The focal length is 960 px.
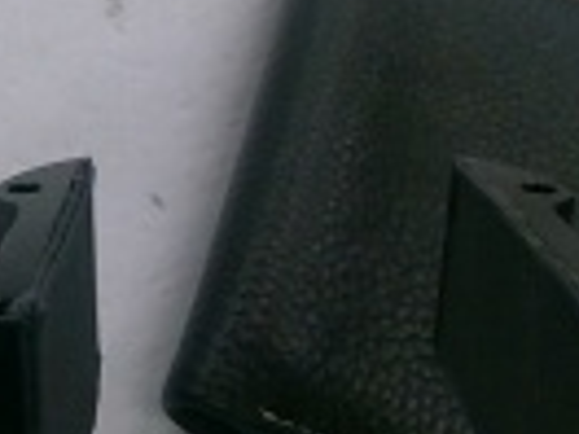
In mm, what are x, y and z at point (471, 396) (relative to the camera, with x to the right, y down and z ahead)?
(19, 19, 103)

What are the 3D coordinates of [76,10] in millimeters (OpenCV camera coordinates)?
(-36, -35, 157)

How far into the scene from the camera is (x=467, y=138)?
0.506 feet

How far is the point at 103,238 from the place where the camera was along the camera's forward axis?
0.140 m

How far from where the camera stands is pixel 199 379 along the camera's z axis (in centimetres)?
12.2

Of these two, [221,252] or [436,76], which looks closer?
[221,252]

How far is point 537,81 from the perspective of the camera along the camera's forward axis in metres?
0.164

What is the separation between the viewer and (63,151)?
0.144 metres

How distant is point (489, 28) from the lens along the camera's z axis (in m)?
0.166

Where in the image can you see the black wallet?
(554, 164)

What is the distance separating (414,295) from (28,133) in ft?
0.206

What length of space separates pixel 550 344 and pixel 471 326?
18mm

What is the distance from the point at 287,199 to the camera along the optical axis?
13.7 cm

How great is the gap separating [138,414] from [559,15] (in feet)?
0.334

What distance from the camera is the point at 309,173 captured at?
0.459 feet
